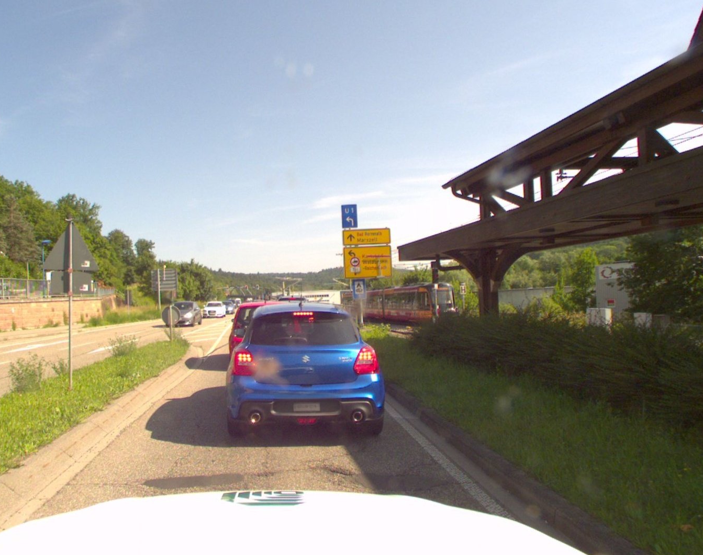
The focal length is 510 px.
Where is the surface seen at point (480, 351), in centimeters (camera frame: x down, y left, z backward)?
(127, -211, -926)

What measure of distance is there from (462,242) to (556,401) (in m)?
5.14

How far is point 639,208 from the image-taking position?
8134 mm

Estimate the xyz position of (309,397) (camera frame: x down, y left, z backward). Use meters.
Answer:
(1.23, 0.47, -5.25)

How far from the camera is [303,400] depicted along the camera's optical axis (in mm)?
5225

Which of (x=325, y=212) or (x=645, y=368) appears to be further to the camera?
(x=325, y=212)

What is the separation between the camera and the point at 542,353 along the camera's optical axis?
791 centimetres

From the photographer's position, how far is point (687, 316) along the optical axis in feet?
108

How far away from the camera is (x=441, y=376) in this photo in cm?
865

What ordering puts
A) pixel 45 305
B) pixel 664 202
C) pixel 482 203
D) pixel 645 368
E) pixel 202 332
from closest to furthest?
pixel 645 368, pixel 664 202, pixel 482 203, pixel 202 332, pixel 45 305

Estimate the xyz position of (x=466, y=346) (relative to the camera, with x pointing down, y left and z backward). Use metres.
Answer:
(1.25, -1.98, -9.78)

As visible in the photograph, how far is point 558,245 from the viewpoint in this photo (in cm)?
1345

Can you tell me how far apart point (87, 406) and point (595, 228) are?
9.31m

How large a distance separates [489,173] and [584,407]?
7.10 meters

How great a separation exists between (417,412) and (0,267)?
227 ft

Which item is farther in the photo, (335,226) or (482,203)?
(335,226)

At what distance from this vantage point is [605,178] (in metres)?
7.54

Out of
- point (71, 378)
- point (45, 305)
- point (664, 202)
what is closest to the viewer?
point (71, 378)

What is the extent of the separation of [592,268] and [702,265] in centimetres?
3701

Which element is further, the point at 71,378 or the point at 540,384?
the point at 540,384

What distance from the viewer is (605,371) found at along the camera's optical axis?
6.20m

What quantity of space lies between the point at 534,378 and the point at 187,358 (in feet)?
24.3

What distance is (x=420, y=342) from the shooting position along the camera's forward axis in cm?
1194
